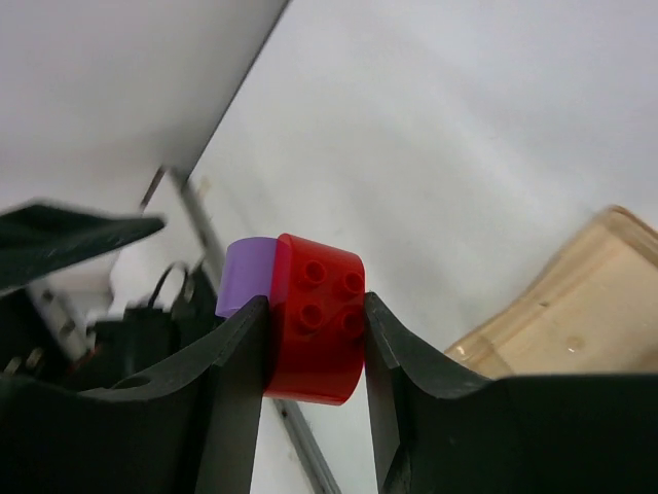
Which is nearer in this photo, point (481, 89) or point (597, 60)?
point (597, 60)

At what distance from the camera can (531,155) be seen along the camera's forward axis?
30.2cm

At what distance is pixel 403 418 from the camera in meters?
0.065

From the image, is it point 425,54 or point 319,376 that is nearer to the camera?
point 319,376

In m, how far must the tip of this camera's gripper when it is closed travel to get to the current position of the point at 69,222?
0.127

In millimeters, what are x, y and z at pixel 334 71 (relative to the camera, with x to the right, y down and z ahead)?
(4, -196, 444)

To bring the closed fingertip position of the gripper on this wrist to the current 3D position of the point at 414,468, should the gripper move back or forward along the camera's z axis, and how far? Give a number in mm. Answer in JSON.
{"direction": "back", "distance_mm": 85}

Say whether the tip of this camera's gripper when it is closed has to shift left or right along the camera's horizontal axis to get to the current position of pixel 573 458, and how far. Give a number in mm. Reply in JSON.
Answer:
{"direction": "right", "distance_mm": 23}

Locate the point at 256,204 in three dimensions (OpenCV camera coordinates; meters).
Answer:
(-0.094, -0.058, 0.516)

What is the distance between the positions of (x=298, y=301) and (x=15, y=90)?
57.2cm

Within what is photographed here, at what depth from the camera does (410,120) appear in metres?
0.375

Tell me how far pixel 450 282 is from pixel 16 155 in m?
0.604

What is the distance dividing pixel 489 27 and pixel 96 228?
0.331 metres

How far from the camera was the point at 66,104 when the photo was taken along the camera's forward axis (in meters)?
0.545

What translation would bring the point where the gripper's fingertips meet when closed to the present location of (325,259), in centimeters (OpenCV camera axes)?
(0.3, -1.6, 0.0)

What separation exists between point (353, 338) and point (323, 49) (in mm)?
411

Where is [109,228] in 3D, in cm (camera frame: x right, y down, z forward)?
(-8.9, -0.8, 16.3)

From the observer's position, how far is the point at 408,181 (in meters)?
0.371

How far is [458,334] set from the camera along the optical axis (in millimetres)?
329

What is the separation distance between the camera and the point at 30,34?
470 mm

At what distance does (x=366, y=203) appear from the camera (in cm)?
40.1

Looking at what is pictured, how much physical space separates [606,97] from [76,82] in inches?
23.50

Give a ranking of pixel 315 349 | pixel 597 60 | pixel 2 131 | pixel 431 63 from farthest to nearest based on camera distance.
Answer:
pixel 2 131 > pixel 431 63 > pixel 597 60 > pixel 315 349

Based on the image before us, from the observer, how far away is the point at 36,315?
208 millimetres

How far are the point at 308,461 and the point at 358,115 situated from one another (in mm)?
362

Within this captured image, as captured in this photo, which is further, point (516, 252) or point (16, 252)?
point (516, 252)

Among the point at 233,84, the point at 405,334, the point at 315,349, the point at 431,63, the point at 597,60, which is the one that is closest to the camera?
the point at 405,334
